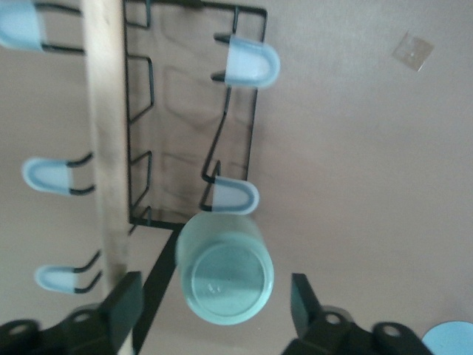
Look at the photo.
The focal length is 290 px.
gripper move toward the cup seen at (225, 270): Right by 0.1 in, up by 0.0 in, forward by 0.6 in.
